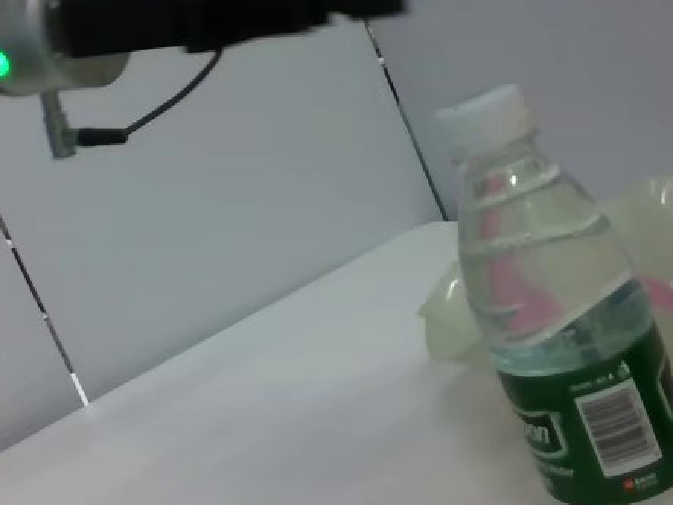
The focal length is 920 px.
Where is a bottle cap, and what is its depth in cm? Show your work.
Pixel: (488, 120)
Endpoints: (446, 138), (525, 105)
Size in pixels = sqrt((525 - 446)^2 + (138 - 105)^2) = 86 px
True size: about 2.9 cm
Distance from the camera = focal length * true size / size in pixels = 920 * 2.9 / 86 = 31.0 cm
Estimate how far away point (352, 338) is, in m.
0.712
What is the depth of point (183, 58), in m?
0.859
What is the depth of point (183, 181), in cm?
86.1
